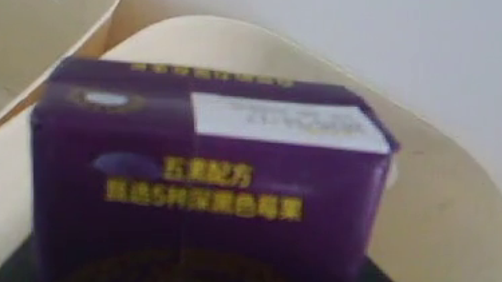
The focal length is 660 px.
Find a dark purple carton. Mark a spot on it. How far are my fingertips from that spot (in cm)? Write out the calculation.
Where the fingertips would meet: at (189, 262), depth ≈ 12.0 cm
Dark purple carton: at (208, 197), depth ≈ 7.7 cm
Ahead = object depth − fingertip depth = 7.7 − 12.0 = -4.3 cm
Right of the fingertips ≈ 0.2 cm
Down from the fingertips ≈ -1.9 cm
Distance = √(ahead² + right² + down²) = √((-4.3)² + 0.2² + (-1.9)²) = 4.7 cm
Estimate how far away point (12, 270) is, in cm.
9.2
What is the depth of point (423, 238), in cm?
29.0
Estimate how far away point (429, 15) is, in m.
0.273
